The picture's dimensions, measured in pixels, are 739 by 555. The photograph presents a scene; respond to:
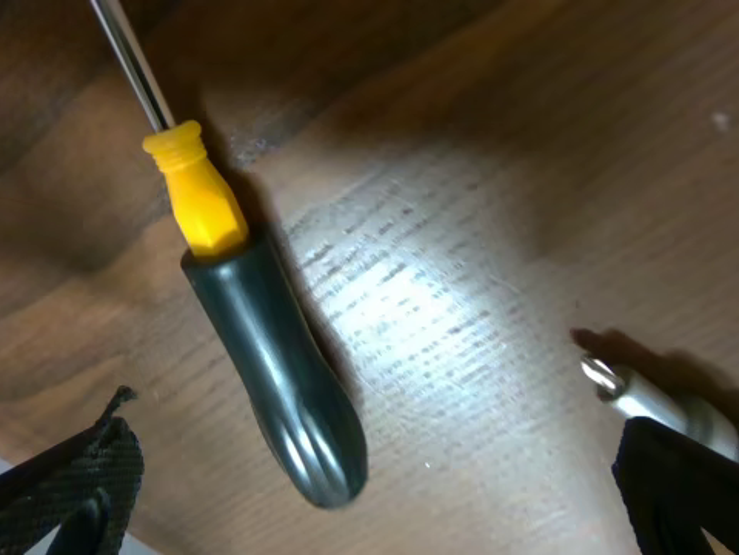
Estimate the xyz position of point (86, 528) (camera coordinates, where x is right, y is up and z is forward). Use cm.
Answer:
(-4.7, -4.2, 8.3)

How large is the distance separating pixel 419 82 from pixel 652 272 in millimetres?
75

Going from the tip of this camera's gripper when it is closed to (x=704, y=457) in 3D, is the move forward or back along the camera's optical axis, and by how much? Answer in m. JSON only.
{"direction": "back", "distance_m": 0.021}

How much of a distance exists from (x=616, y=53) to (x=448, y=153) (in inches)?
1.48

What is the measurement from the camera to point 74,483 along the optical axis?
0.076m

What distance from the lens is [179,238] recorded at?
10.9 centimetres

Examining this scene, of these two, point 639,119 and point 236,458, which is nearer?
point 639,119

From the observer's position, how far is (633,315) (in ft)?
0.423

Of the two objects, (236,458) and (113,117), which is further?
(236,458)

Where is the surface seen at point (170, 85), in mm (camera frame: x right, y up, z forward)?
(-37, 36, 94)

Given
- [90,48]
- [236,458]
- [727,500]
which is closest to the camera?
[727,500]

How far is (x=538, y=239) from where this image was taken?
4.57 inches

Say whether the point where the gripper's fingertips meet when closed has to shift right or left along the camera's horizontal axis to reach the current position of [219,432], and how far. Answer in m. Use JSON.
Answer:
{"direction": "left", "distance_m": 0.042}

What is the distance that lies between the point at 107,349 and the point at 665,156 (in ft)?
0.448

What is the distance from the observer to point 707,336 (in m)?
0.135

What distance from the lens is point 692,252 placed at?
121 mm

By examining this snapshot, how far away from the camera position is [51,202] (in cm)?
10.3

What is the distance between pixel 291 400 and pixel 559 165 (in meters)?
0.078

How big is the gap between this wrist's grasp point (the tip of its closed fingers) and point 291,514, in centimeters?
7.7

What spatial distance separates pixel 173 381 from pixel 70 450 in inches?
1.97

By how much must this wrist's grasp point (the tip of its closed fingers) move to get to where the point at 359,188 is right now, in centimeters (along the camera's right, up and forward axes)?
(-0.3, 5.3, 1.2)

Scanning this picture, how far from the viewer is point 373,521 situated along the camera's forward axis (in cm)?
16.2

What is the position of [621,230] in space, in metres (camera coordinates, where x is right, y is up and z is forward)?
(0.059, 0.011, 0.116)

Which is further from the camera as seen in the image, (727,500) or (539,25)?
(539,25)

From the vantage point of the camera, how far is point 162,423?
0.134 metres

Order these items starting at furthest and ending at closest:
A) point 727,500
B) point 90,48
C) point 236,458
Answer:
point 236,458 → point 90,48 → point 727,500

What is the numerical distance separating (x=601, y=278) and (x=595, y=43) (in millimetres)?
54
